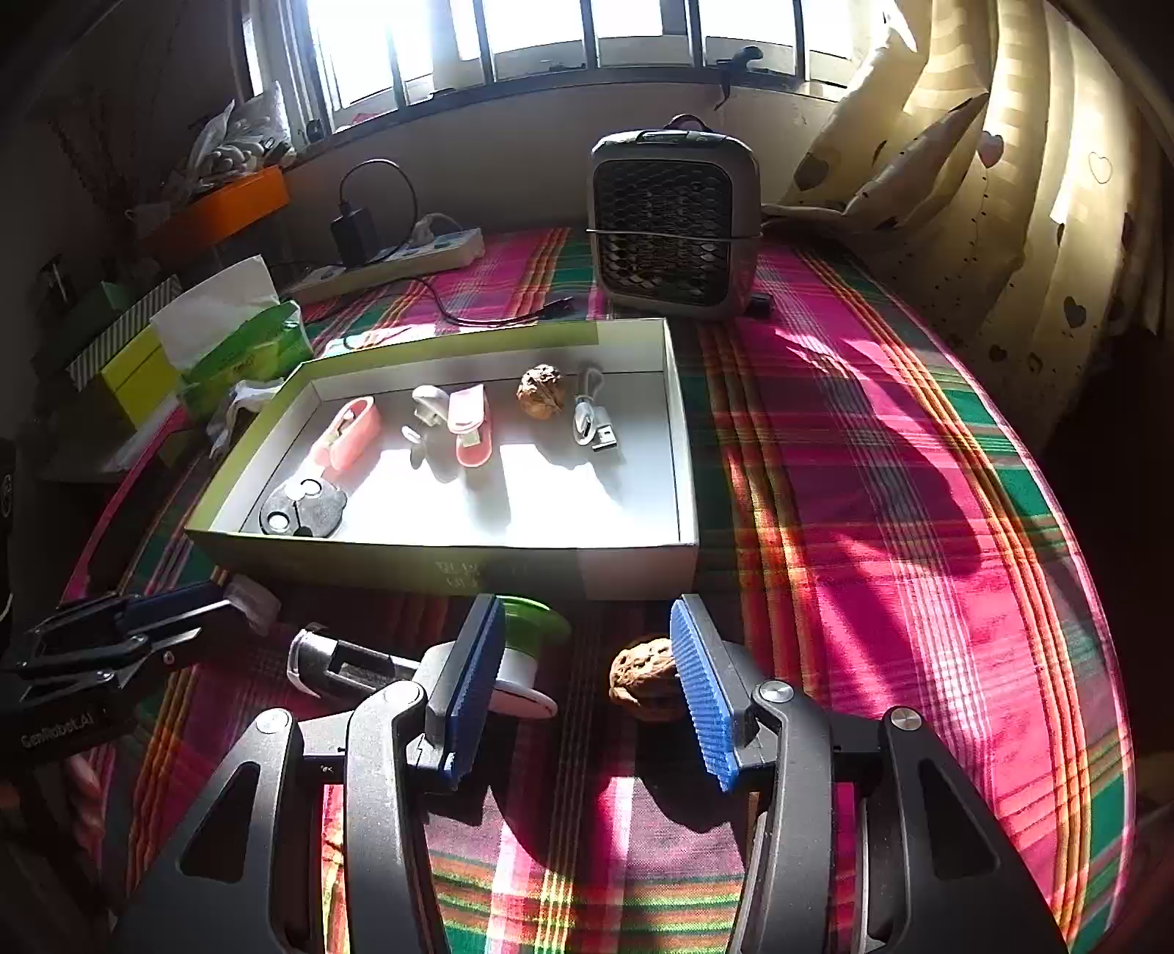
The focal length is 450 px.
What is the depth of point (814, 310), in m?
0.303
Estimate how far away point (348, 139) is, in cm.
45.2
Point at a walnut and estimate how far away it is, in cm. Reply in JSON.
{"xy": [540, 392], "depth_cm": 21.6}
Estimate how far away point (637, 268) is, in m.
0.277
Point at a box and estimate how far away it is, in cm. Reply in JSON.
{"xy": [556, 518], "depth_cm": 18.9}
